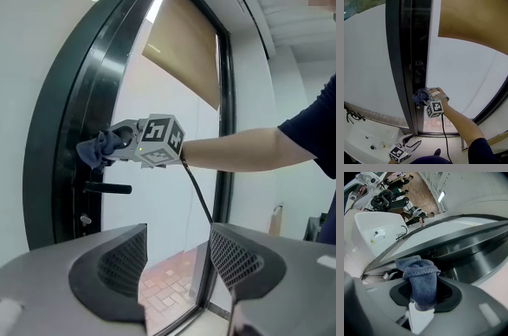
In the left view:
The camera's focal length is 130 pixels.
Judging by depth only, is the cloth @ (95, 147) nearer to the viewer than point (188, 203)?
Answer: yes
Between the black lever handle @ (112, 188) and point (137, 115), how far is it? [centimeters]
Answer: 25.0 cm
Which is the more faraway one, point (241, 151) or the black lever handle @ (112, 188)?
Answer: the black lever handle @ (112, 188)
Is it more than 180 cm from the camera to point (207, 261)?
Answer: no
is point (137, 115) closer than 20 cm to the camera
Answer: no
